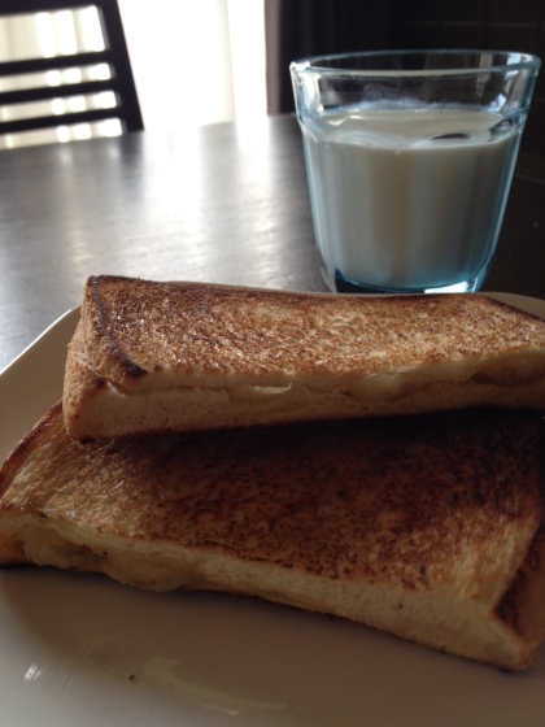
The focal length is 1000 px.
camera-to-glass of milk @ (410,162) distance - 13 inches.
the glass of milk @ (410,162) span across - 3 inches.
